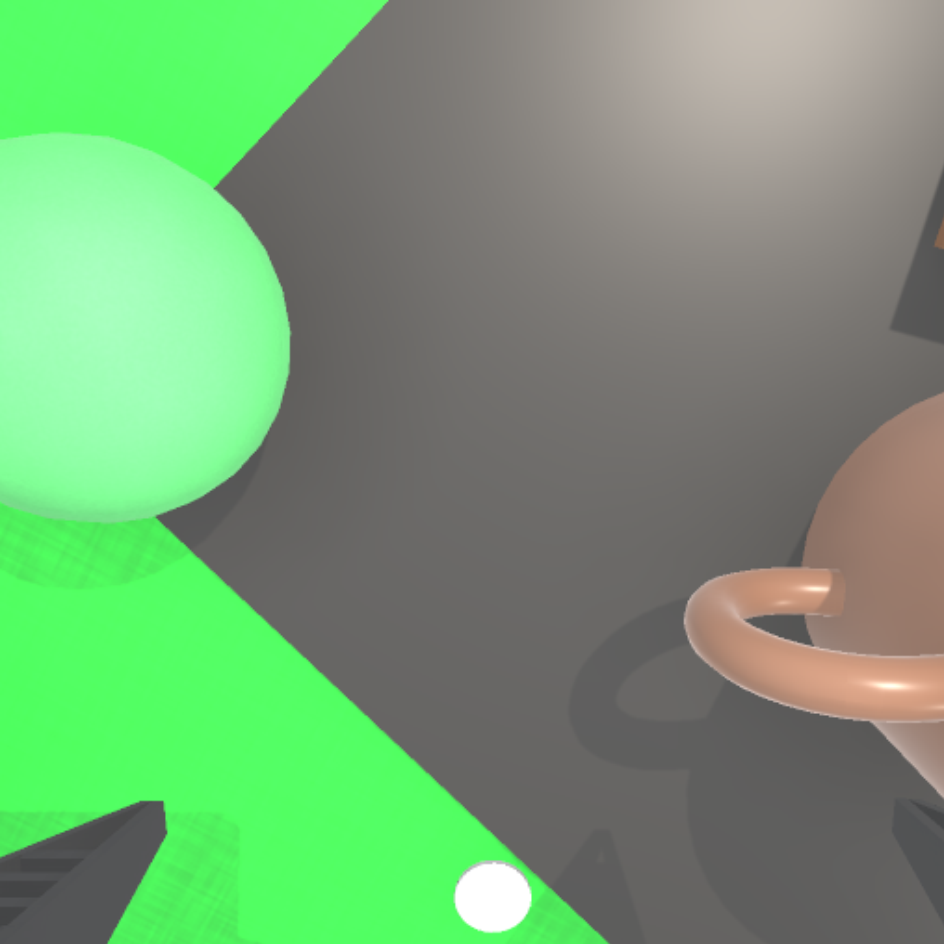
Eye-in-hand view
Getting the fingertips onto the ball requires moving 61 mm to the left, 63 mm up and 31 mm forward.
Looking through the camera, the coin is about 227 mm away.
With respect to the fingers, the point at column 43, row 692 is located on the left.
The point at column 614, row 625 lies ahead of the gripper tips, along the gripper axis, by 96 mm.
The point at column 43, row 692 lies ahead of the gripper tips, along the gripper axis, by 96 mm.
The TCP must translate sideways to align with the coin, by 9 mm to the left.
